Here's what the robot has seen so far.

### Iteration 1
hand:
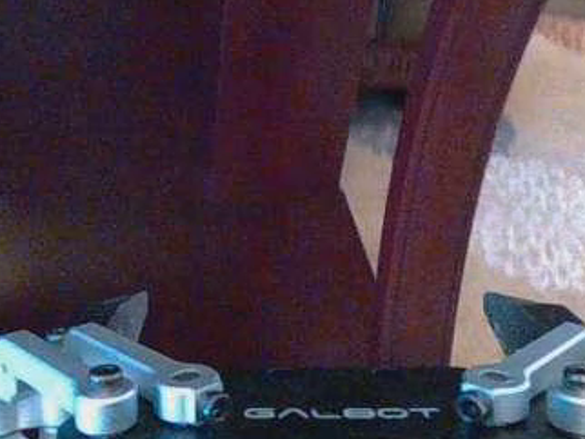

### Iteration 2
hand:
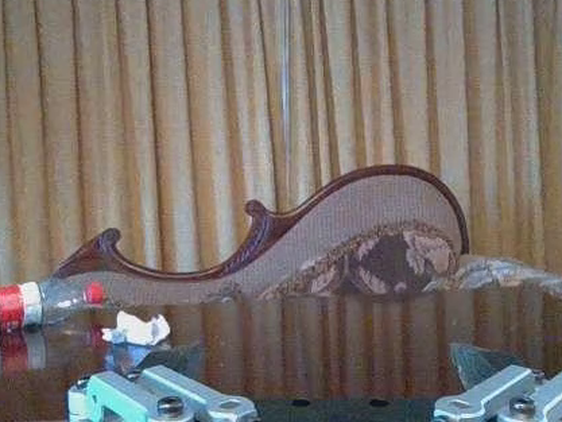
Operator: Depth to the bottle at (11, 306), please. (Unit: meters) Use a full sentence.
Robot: The depth of the bottle at (11, 306) is 0.720 meters.
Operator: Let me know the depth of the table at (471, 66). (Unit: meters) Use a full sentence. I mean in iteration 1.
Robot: Relative to the camera, the table at (471, 66) sits at a depth of 0.500 meters.
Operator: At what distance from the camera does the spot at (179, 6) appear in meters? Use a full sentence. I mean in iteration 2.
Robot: As far as I can tell, the spot at (179, 6) is 2.551 meters from the camera.
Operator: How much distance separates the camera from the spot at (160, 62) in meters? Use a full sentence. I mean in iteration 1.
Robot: The depth at the spot at (160, 62) is 0.826 meters.
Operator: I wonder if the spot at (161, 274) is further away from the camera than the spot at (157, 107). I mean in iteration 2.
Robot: no
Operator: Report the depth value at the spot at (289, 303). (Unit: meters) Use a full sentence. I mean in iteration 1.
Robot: The spot at (289, 303) sits 0.860 meters from the camera.
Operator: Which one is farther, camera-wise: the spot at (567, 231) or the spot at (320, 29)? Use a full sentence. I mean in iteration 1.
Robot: Out of the spot at (567, 231) and the spot at (320, 29), the one further from the camera is the spot at (567, 231).
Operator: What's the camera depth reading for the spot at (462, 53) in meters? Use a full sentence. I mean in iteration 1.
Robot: The distance between the lens and the spot at (462, 53) is 0.490 meters.
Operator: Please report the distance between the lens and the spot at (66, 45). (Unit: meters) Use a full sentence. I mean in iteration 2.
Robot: The range from the camera to the spot at (66, 45) is 2.566 meters.
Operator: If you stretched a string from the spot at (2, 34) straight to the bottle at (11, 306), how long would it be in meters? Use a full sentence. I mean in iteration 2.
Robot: A straight line from the spot at (2, 34) to the bottle at (11, 306) would be 2.294 meters long.
